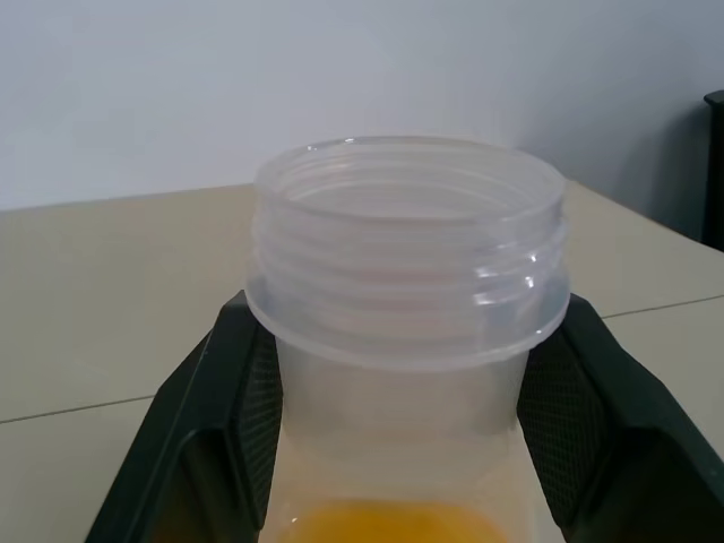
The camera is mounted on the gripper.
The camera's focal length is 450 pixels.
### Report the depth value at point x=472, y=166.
Roughly 8.1 centimeters.

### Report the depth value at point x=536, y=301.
Roughly 6.7 centimeters.

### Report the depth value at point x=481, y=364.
Roughly 6.5 centimeters.

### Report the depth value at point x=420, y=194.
Roughly 7.9 centimeters.

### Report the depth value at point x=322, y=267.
Roughly 6.2 centimeters.

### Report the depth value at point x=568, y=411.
Roughly 6.6 centimeters.

